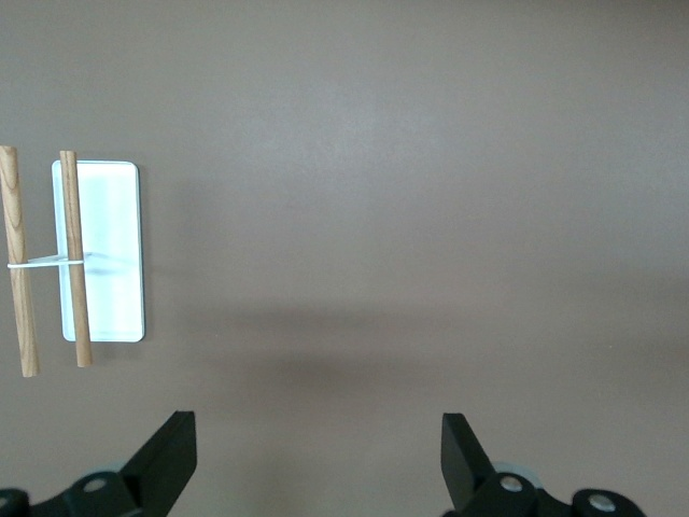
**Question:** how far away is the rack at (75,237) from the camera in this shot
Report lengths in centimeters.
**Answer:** I'd estimate 45.1 centimeters.

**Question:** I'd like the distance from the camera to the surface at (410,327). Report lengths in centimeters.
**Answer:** The surface at (410,327) sits about 57.2 centimeters away.

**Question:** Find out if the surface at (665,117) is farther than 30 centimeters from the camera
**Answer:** Yes.

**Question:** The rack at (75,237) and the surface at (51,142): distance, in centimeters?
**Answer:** Somewhere around 17.2 centimeters.

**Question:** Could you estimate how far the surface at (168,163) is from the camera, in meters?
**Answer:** Its depth is about 0.536 meters.

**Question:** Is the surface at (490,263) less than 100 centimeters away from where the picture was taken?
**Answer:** Yes.

